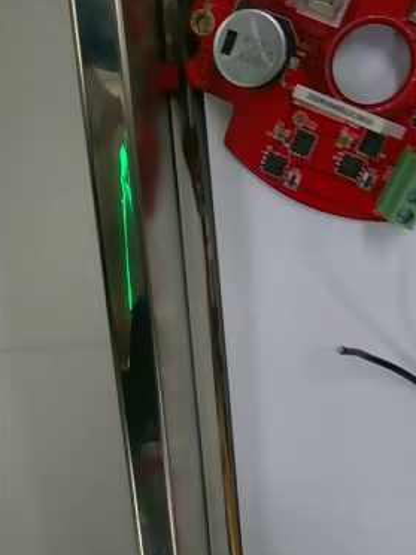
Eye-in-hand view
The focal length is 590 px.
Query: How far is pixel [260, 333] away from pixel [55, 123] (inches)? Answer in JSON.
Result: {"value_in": 3.3}
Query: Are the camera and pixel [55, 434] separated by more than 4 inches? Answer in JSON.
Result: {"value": true}
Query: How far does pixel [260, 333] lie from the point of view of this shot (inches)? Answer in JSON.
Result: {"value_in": 6.6}
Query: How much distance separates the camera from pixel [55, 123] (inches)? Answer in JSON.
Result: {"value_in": 6.5}
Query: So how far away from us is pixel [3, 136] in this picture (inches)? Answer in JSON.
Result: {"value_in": 6.7}
